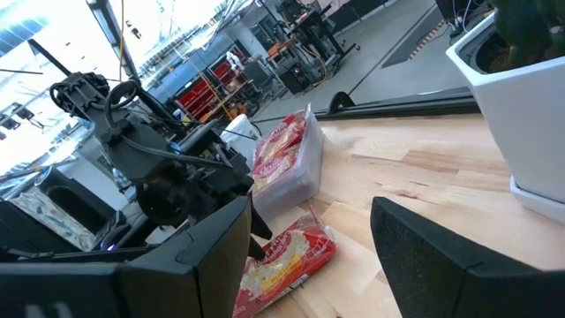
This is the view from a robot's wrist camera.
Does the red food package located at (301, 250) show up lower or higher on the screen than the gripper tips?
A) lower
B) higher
A)
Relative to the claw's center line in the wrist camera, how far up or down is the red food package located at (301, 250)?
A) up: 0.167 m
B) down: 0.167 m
B)
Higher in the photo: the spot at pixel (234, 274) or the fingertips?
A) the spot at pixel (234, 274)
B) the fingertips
B)
